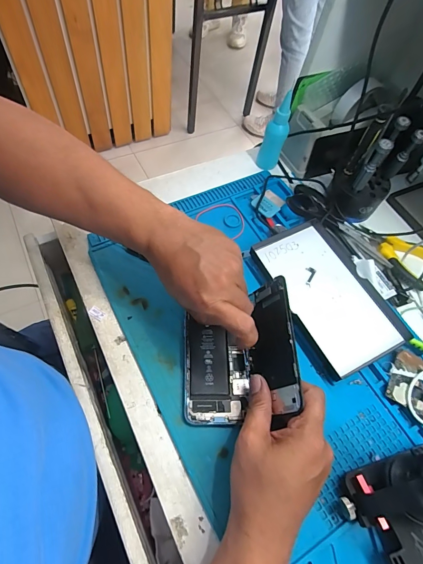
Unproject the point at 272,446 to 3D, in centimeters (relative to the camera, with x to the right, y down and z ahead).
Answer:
(5.2, 14.1, 28.0)

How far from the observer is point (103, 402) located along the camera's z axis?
43.7cm

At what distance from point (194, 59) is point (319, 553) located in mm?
1644

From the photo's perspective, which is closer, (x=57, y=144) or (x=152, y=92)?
(x=57, y=144)

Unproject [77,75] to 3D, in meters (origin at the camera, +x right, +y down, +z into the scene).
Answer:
(-0.576, -0.880, 1.360)

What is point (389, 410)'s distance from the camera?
0.38 m

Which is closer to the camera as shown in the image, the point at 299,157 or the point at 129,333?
the point at 129,333

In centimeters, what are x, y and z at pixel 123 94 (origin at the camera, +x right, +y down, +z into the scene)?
(-39.7, -83.8, 143.6)

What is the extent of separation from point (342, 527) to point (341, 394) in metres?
0.12

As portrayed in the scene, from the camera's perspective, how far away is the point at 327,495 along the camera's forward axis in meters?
0.33

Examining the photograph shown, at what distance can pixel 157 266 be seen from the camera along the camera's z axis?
1.088 feet

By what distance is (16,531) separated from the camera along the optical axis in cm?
22.1

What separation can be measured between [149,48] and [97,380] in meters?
1.43

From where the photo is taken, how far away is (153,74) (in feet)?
4.66

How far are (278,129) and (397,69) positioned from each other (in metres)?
0.26

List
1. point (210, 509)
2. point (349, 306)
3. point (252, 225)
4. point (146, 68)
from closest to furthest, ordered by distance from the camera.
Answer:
point (210, 509), point (349, 306), point (252, 225), point (146, 68)

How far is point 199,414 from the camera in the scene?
34.5 cm

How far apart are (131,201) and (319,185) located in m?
0.33

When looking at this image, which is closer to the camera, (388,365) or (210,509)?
(210,509)

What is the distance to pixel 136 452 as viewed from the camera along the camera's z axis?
1.311 ft

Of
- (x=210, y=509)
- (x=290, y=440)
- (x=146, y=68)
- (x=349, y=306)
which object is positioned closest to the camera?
(x=290, y=440)

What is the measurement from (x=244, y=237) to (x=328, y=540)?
350mm

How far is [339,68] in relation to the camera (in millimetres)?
485
